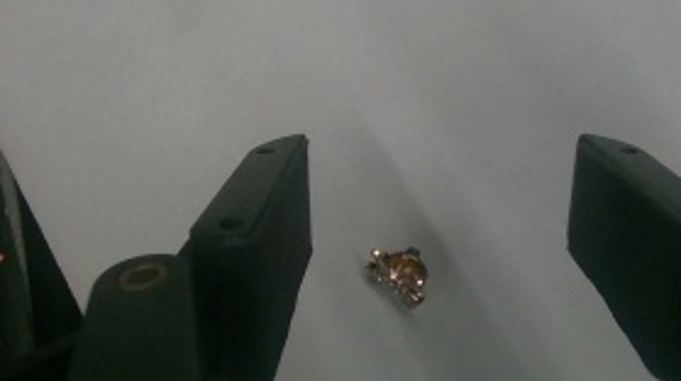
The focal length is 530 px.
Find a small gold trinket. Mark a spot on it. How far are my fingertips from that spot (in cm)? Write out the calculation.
Where the fingertips would meet: at (426, 169), depth ≈ 11.2 cm
Small gold trinket: at (399, 269), depth ≈ 13.0 cm
Ahead = object depth − fingertip depth = 13.0 − 11.2 = 1.8 cm
Right of the fingertips ≈ -0.5 cm
Down from the fingertips ≈ 2.6 cm
Total distance = √(ahead² + right² + down²) = √(1.8² + (-0.5)² + 2.6²) = 3.2 cm
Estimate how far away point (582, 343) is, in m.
0.133
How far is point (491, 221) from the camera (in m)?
0.138
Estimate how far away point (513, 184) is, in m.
0.140
